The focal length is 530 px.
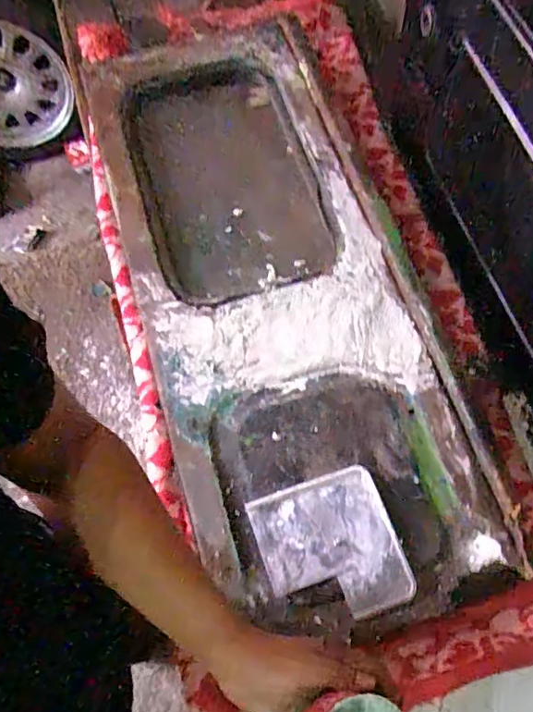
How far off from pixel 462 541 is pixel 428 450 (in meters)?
0.114

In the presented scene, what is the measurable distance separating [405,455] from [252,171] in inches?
21.04

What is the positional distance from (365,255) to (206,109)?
0.430 metres

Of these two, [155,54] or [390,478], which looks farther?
[155,54]

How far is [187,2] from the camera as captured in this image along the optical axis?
3.575ft

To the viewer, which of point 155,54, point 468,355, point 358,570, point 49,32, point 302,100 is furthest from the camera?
point 49,32

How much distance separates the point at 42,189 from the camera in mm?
1863

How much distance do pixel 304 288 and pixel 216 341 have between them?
143 mm

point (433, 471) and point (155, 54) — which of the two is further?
point (155, 54)

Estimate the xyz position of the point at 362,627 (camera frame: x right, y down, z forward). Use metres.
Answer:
(0.107, 0.302, 0.547)

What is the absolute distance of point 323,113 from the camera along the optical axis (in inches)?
35.51

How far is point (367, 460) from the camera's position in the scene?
63.5 cm

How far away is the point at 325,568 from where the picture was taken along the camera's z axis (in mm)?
583

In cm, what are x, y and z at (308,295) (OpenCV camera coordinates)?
(6.1, -7.6, 75.0)

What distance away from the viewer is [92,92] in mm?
947

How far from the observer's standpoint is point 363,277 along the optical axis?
0.744 metres

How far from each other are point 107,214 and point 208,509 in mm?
505

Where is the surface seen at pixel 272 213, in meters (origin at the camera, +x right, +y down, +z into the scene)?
(0.014, -0.210, 0.863)

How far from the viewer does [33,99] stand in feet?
6.006

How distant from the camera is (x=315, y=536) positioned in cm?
59.9

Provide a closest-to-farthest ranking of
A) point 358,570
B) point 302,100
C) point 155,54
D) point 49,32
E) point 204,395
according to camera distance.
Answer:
point 358,570
point 204,395
point 302,100
point 155,54
point 49,32

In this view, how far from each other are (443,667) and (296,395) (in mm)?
370
